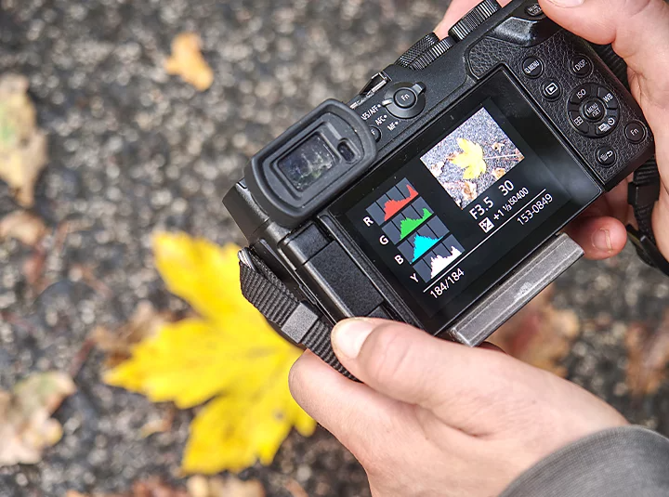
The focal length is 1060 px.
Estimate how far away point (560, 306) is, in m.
0.42
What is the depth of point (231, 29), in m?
0.44
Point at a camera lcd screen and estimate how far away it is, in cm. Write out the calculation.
Pixel: (465, 201)
Endpoints: (382, 273), (551, 130)
Size in the image = √((551 − 382)² + (273 − 130)²) = 221 px
True size ≈ 6.7 cm
Distance from the camera = focal length × true size / size in the image = 1060 × 6.7 / 221 = 32.1 cm
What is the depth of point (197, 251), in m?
0.41
